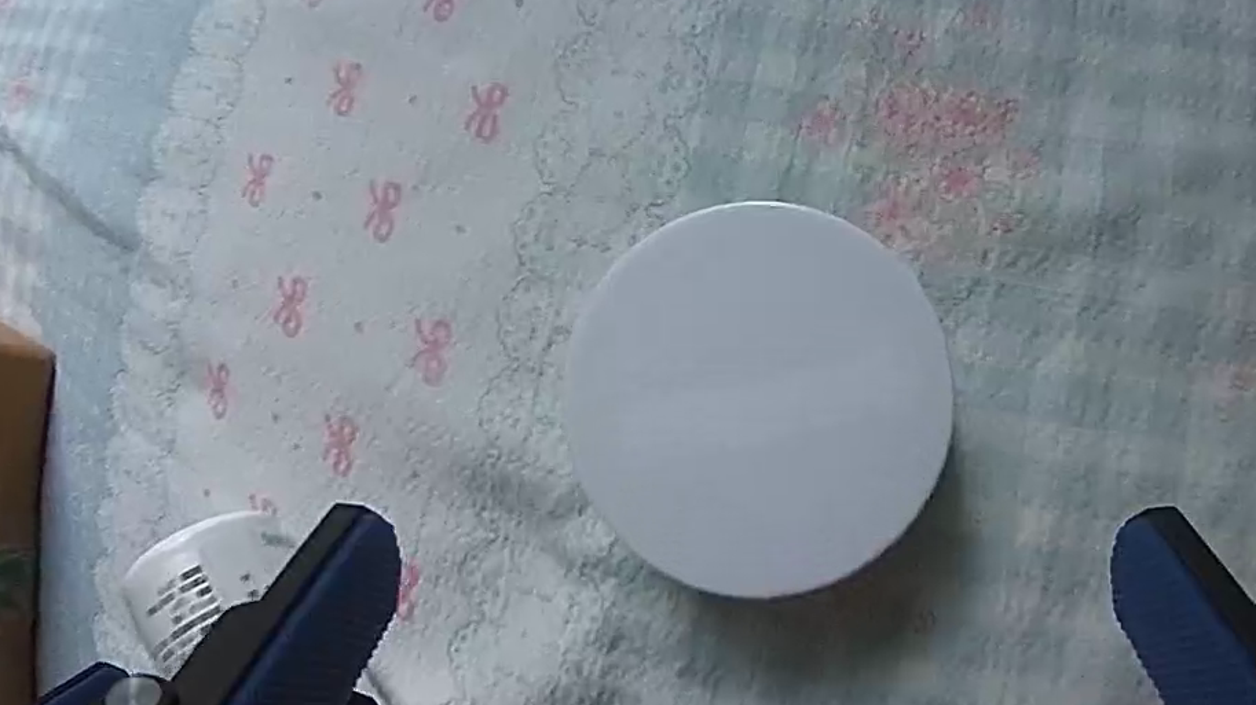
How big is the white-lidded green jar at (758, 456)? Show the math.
True size ≈ 6.8 cm
Edges: (758, 201), (758, 599)
Size in the image = 599 - 201 = 398 px
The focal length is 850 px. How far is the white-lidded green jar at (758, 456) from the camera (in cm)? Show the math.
Distance = focal length * true size / size in the image = 850 * 6.8 / 398 = 14.5 cm
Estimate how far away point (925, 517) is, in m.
0.166
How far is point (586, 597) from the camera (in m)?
0.177
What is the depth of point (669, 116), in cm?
19.3
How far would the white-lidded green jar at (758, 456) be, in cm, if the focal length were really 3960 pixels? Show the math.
Distance = focal length * true size / size in the image = 3960 * 6.8 / 398 = 67.7 cm
